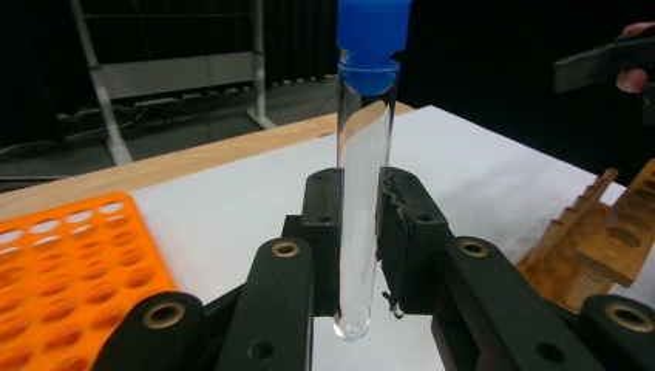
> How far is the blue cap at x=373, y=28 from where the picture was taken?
about 0.059 metres
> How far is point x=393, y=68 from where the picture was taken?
about 0.064 metres
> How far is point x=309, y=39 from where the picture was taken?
about 2.428 metres
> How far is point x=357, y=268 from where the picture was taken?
about 0.088 metres
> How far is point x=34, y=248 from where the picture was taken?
about 0.237 metres
